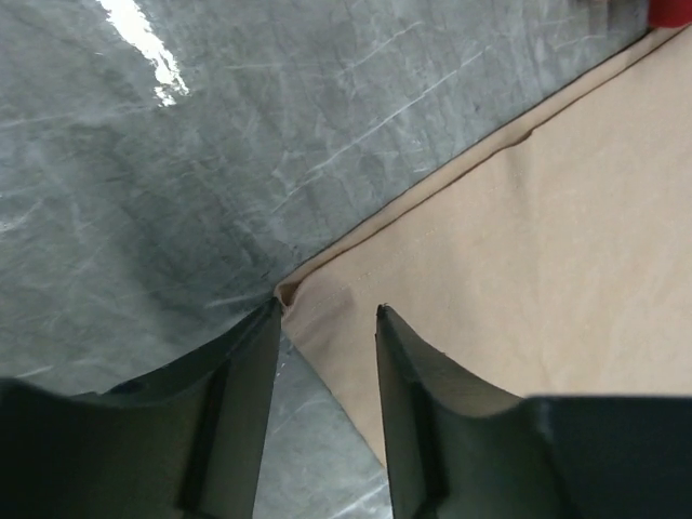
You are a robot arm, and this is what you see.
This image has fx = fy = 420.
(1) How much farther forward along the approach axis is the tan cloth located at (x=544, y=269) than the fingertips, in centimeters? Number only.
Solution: 6
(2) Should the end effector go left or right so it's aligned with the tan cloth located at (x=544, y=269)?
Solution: right
